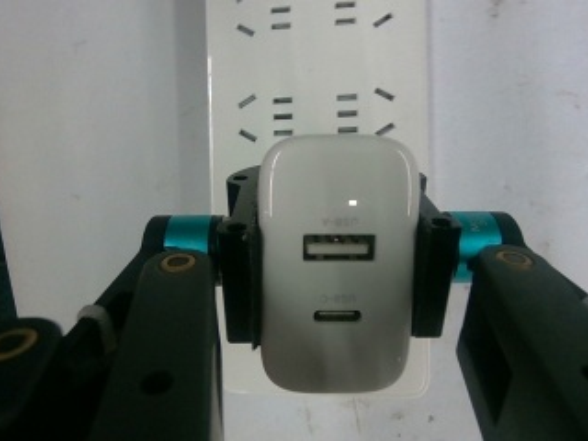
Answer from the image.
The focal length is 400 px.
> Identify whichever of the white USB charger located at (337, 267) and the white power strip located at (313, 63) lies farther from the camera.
It would be the white power strip.
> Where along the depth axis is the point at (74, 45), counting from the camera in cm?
Depth: 19.8 centimeters.
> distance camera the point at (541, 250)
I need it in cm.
About 17.8 centimeters.
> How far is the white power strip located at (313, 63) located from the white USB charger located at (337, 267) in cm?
Approximately 11.0 centimeters.
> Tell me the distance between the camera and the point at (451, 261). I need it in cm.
7.5 centimeters from the camera.
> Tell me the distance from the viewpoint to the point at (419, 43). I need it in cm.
About 15.2 centimeters from the camera.
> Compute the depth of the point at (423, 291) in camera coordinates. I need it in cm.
Close to 7.6 centimeters.
